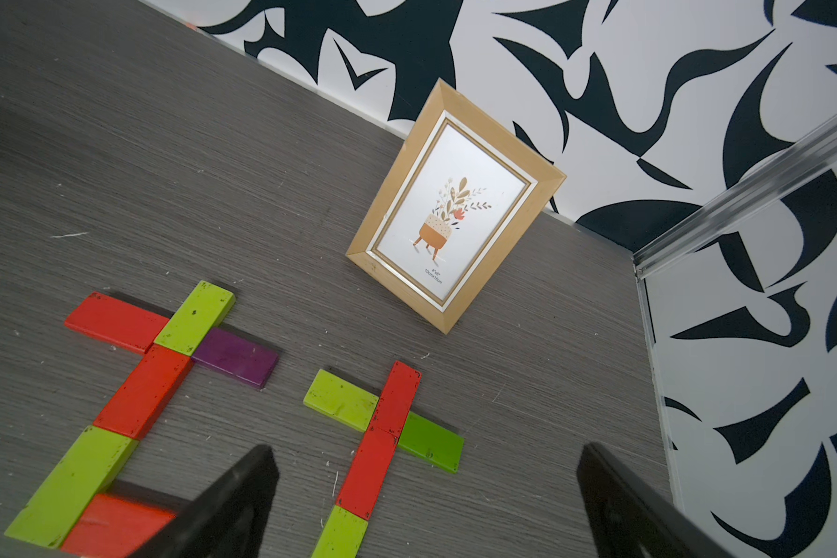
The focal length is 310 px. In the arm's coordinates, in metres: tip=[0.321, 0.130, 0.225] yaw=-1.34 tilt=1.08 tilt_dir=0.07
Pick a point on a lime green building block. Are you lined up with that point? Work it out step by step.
Lime green building block: pixel (426, 439)
Going straight down, the gripper lands at: (360, 488)
Gap right in the image ≈ 0.055 m
Gap up in the image ≈ 0.036 m
Image right, in the arm's axes = (cos(yaw), sin(yaw)) = (cos(-1.34), sin(-1.34)) = (0.229, -0.973)
Image up, in the arm's axes = (-sin(yaw), cos(yaw)) = (0.973, 0.229)
Move = gap right · image right + gap up · image up = 0.055 · (0.229, -0.973) + 0.036 · (0.973, 0.229) = (0.048, -0.045) m
Goal = tip + move = (0.321, 0.130) + (0.048, -0.045) = (0.369, 0.085) m
Distance to move = √(0.048² + (-0.045)²) = 0.066 m
Lined up (within 0.02 m)? 0.066 ≥ 0.02, so no
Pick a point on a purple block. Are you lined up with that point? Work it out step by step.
Purple block: pixel (226, 353)
Going straight down, the gripper lands at: (360, 488)
Gap right in the image ≈ -0.123 m
Gap up in the image ≈ 0.087 m
Image right, in the arm's axes = (cos(yaw), sin(yaw)) = (cos(-1.34), sin(-1.34)) = (0.229, -0.973)
Image up, in the arm's axes = (-sin(yaw), cos(yaw)) = (0.973, 0.229)
Move = gap right · image right + gap up · image up = -0.123 · (0.229, -0.973) + 0.087 · (0.973, 0.229) = (0.056, 0.140) m
Goal = tip + move = (0.321, 0.130) + (0.056, 0.140) = (0.377, 0.270) m
Distance to move = √(0.056² + 0.140²) = 0.151 m
Lined up (within 0.02 m)? 0.151 ≥ 0.02, so no
